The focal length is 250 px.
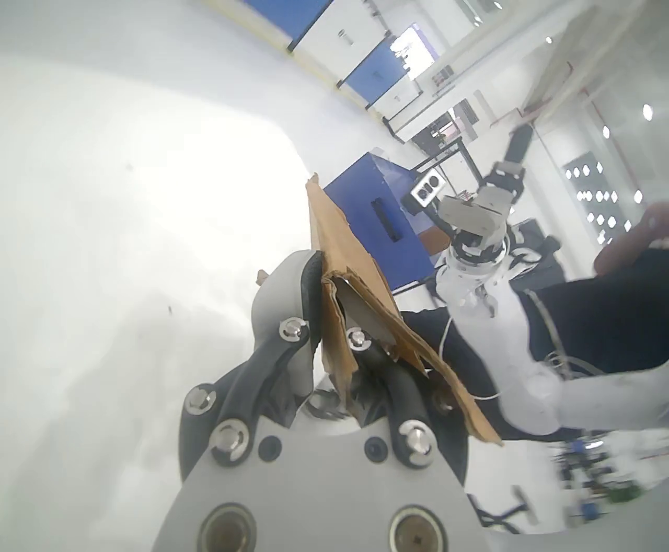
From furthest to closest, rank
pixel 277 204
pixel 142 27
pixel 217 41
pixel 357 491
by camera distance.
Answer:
pixel 217 41 → pixel 142 27 → pixel 277 204 → pixel 357 491

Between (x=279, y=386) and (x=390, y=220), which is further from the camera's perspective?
(x=390, y=220)

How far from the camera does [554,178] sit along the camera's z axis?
5.10 metres

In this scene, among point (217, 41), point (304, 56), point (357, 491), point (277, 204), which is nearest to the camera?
point (357, 491)

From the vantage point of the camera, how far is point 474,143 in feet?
19.97

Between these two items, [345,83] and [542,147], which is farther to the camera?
[542,147]

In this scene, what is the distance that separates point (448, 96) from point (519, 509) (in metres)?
6.42

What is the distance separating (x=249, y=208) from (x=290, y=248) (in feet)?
0.37

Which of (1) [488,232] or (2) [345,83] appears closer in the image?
(1) [488,232]

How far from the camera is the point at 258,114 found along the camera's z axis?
6.611 ft

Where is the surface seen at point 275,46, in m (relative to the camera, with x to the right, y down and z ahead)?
(-0.623, -2.862, 2.970)

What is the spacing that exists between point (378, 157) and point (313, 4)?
350.7 cm

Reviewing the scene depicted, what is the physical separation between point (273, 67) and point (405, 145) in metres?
4.59

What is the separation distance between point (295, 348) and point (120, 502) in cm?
26.0

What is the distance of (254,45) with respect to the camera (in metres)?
2.55

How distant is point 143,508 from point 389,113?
6.85 m

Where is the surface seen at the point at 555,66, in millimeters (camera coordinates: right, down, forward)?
(4911, -4467, 4712)

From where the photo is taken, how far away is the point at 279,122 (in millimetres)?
2223

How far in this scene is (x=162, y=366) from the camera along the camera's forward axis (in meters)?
0.26

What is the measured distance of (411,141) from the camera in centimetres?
661.2

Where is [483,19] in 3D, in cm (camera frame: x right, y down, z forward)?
(305.0, -493.7, 432.1)

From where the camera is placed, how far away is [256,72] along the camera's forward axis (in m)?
2.29

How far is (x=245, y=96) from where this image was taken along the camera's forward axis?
6.523ft
